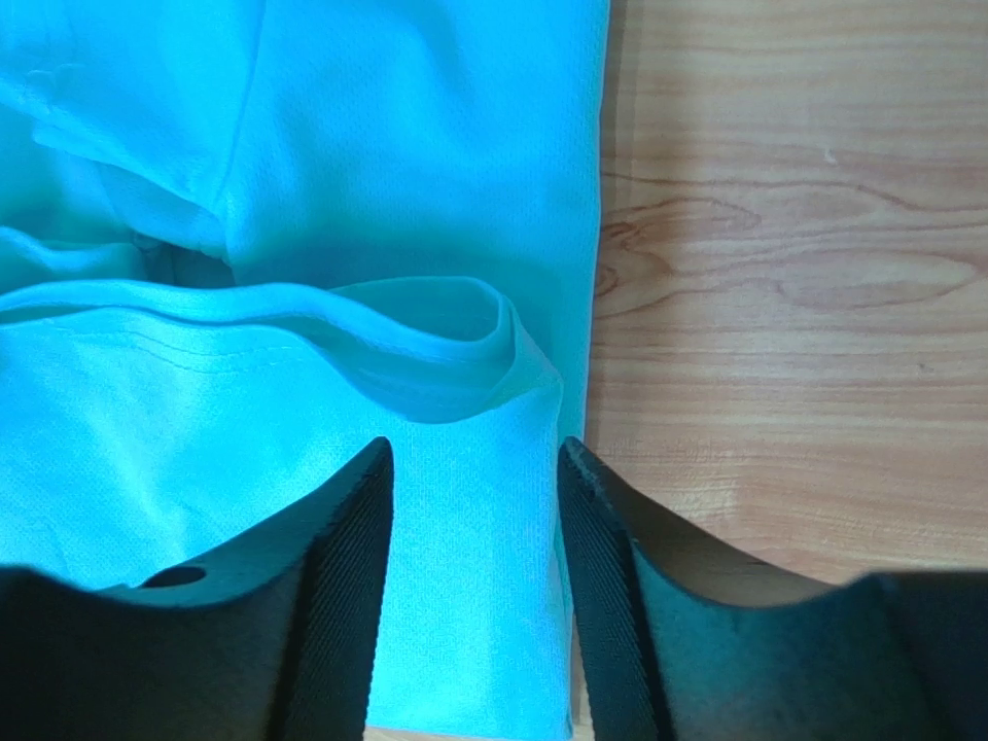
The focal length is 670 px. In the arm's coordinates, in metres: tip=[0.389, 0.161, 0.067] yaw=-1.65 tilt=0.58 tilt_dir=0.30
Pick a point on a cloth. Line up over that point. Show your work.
Cloth: pixel (236, 204)
Where the gripper would land: (498, 410)
Error right in the picture ~ -0.067 m
Error up in the picture ~ 0.050 m
Picture right, in the arm's axes = (cos(yaw), sin(yaw)) = (cos(-1.65), sin(-1.65)) = (-0.079, -0.997)
Picture up, in the arm's axes = (-sin(yaw), cos(yaw)) = (0.997, -0.079)
Move = error right * picture right + error up * picture up = -0.067 * (-0.079, -0.997) + 0.050 * (0.997, -0.079) = (0.055, 0.063) m
New position = tip + move = (0.389, 0.161) + (0.055, 0.063) = (0.444, 0.224) m
Length of the move = sqrt(0.055**2 + 0.063**2) = 0.084 m
Lined up before the move (within 0.02 m)? 0.084 >= 0.02, so no
